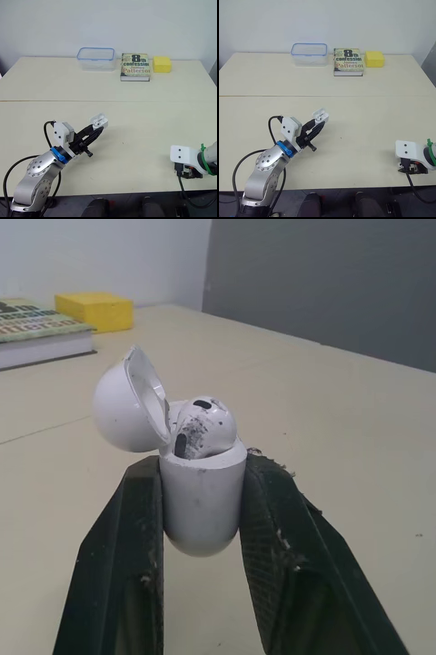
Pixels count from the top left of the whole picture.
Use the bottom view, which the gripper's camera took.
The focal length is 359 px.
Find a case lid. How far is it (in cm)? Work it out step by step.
Pixel: (128, 402)
Opposite edges: (124, 357), (134, 452)
Size in pixels = sqrt((134 - 124)^2 + (452 - 357)^2) = 96 px
Physical size ≈ 2.0 cm
Depth = focal length * physical size / size in pixels = 359 * 2.0 / 96 = 7.5 cm
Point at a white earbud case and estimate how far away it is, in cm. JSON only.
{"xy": [198, 491], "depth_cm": 7.5}
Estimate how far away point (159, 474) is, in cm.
7.9
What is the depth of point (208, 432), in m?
0.076
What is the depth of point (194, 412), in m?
0.077
